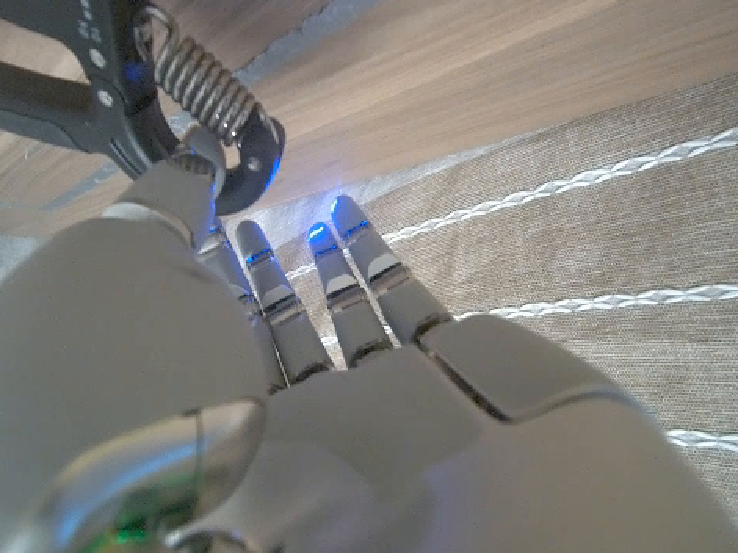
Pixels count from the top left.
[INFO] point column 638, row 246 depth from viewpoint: 349 millimetres
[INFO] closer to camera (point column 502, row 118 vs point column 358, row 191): point column 502, row 118
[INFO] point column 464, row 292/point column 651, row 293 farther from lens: point column 464, row 292
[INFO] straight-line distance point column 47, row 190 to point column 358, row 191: 381 millimetres
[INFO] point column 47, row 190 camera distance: 357 millimetres
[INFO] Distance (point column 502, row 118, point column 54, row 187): 478 millimetres
